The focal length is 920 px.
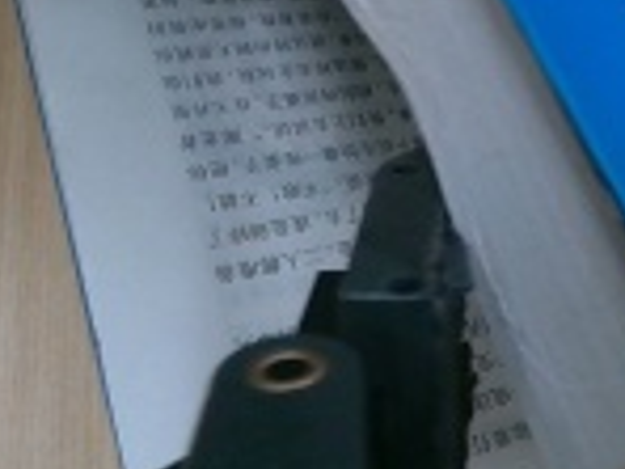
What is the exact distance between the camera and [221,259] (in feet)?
0.583

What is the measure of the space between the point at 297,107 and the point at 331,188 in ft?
0.066

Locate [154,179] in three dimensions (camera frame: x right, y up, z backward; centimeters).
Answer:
(-2.9, 1.1, -18.3)

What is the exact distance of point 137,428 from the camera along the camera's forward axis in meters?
0.163

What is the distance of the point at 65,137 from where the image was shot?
0.185 m

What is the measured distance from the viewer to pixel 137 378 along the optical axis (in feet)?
0.545

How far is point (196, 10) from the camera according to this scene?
0.203m

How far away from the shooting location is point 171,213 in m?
0.181

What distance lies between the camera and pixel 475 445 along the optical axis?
0.168 meters

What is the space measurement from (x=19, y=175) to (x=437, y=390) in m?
0.122

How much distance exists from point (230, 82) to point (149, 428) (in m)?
0.072

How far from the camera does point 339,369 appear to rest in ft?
0.236

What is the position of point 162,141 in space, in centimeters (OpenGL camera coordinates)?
(-2.8, 1.8, -18.7)

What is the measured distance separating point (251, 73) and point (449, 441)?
130 millimetres

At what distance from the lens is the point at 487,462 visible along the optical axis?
167mm

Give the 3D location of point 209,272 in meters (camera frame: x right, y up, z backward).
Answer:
(-0.018, -0.007, -0.177)
